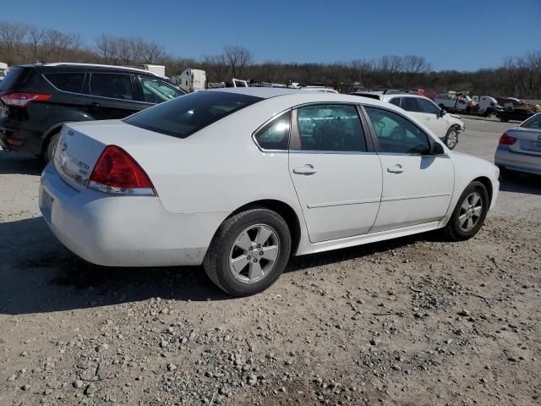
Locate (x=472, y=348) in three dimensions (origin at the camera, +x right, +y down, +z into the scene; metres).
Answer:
(1.35, 0.97, 3.10)

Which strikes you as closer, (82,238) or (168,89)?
(82,238)

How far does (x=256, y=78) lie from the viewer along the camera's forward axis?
71812 mm

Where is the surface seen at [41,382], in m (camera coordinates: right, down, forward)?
(-1.21, 0.95, 2.46)

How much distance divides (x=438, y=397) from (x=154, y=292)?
2.10m

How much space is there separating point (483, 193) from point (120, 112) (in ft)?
17.9

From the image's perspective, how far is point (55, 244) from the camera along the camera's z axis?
422cm

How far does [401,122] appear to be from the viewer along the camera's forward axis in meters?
4.52

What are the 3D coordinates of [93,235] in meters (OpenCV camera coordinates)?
(-1.11, 0.20, 2.90)

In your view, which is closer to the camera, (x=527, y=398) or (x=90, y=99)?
(x=527, y=398)

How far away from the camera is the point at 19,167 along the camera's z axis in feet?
25.0

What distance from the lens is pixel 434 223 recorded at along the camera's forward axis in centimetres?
483

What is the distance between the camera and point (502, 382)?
2.77 m

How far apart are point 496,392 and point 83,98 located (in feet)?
21.9

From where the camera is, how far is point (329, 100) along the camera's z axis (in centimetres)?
394

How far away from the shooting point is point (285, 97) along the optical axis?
373cm

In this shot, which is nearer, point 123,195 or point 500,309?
point 123,195

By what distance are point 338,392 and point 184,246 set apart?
134 centimetres

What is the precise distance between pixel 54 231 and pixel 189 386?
153 centimetres

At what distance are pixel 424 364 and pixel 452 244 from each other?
2577 millimetres

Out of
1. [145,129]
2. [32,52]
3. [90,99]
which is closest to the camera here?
[145,129]

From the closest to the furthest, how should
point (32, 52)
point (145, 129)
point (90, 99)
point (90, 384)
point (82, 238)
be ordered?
point (90, 384) < point (82, 238) < point (145, 129) < point (90, 99) < point (32, 52)

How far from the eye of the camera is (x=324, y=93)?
13.3 ft
